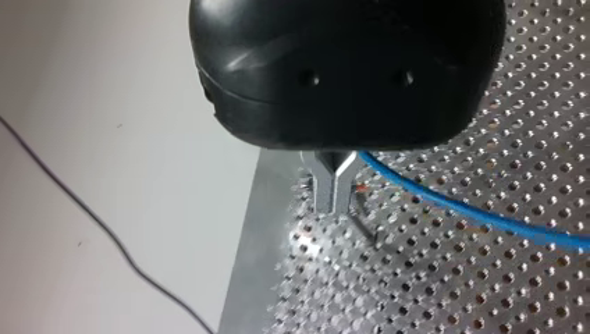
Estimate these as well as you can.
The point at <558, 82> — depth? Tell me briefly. Close to 391 mm.
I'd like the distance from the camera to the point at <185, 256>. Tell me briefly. 455 mm or so.
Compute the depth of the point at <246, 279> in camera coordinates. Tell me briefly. Roughly 421 mm.
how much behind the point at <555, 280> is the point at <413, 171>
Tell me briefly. About 65 mm further away.
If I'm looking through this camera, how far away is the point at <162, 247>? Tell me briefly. It's 469 mm away.
